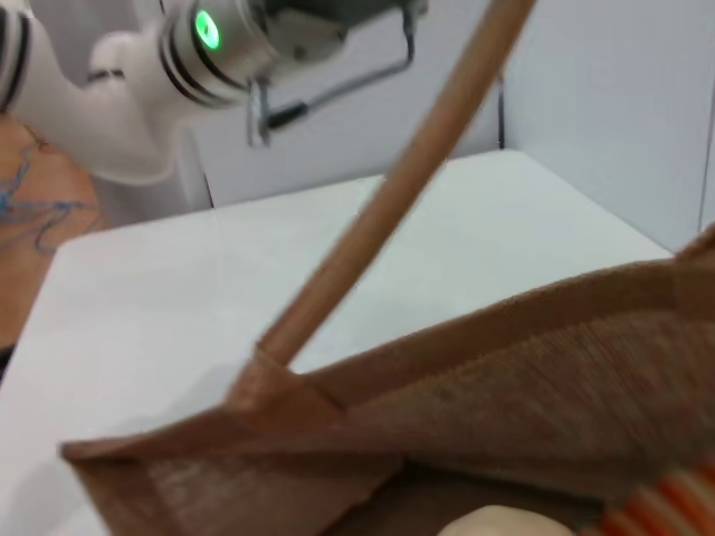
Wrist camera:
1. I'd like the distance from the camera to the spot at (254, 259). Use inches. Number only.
27.7
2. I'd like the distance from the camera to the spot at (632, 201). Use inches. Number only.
26.2
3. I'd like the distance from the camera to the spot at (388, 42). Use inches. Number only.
33.0
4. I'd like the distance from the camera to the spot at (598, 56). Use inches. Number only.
26.3
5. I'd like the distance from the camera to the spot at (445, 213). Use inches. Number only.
30.1
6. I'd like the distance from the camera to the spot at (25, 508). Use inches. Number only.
15.9
